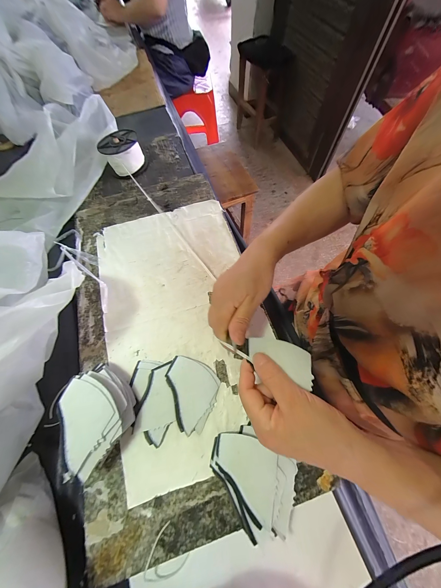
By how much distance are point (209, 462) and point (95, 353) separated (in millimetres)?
223

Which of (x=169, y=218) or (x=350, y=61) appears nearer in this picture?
(x=169, y=218)

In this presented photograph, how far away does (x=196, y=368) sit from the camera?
302 mm

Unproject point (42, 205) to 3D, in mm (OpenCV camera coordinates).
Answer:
(-370, -185, 438)

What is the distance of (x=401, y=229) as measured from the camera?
20.6cm

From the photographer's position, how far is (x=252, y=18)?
149.9 cm

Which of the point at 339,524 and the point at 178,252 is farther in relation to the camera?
the point at 178,252

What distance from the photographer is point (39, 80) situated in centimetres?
56.5

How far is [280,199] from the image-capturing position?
59.07 inches

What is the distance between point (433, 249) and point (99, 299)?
0.436 m

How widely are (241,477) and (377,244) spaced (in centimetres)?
31.1

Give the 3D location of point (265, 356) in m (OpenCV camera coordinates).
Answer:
(0.050, 0.070, 0.238)

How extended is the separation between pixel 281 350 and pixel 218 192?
716 mm

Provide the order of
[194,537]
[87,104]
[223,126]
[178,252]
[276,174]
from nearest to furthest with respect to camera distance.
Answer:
[194,537] < [178,252] < [87,104] < [276,174] < [223,126]

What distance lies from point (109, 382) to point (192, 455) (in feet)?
0.462

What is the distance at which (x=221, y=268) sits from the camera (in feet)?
1.256

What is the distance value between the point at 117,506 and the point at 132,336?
0.661 ft

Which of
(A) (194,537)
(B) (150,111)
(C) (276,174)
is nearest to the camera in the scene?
(A) (194,537)

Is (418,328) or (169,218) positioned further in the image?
(169,218)

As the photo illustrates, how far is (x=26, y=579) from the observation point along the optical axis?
0.192 metres

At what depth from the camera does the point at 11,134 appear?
570 millimetres

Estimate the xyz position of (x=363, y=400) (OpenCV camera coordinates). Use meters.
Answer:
(0.213, 0.159, 0.314)

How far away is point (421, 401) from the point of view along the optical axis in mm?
192
